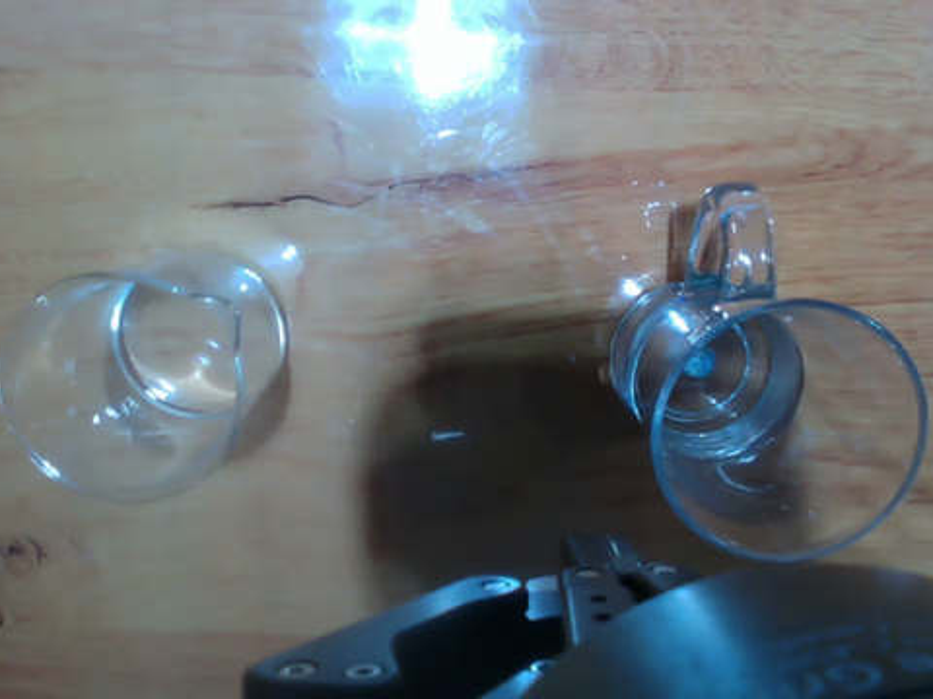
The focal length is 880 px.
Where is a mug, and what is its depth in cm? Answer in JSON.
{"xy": [768, 420], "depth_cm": 39.8}
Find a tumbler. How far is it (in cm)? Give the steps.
Position in the image: (146, 379)
Endpoints: (122, 271), (172, 492)
Apparent span = √((172 − 122)² + (492 − 271)²) = 227 px
Actual span ≈ 11.1 cm
Depth = focal length × actual span / apparent span = 880 × 11.1 / 227 = 43.0 cm
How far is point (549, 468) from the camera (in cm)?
43.4
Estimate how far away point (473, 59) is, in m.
0.394
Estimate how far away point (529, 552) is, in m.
0.443
